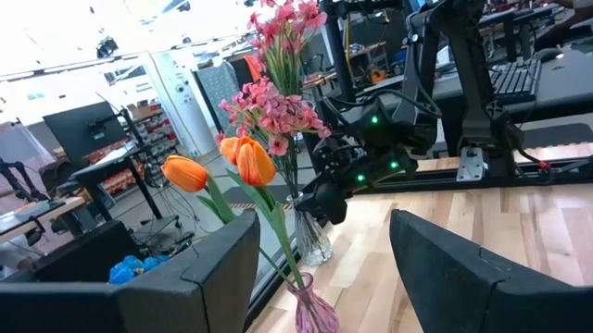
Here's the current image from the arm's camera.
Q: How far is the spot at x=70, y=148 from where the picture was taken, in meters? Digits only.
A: 2.57
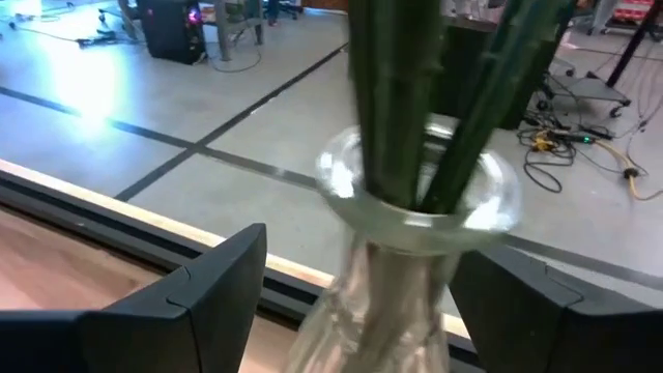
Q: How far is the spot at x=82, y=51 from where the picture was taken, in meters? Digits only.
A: 3.06
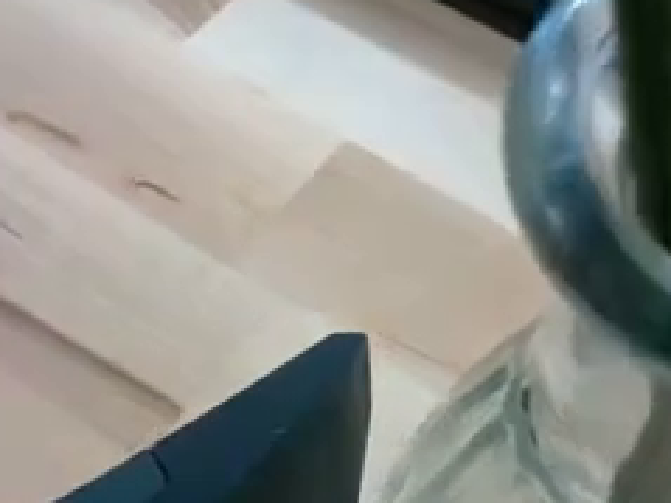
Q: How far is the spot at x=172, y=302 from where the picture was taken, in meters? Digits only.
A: 0.21
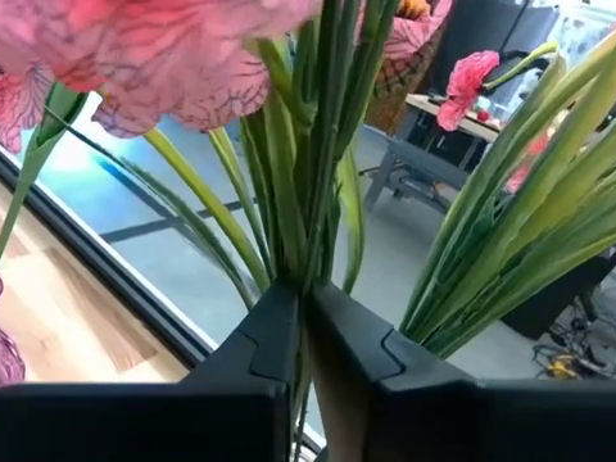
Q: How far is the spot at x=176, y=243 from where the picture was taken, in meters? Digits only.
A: 1.93
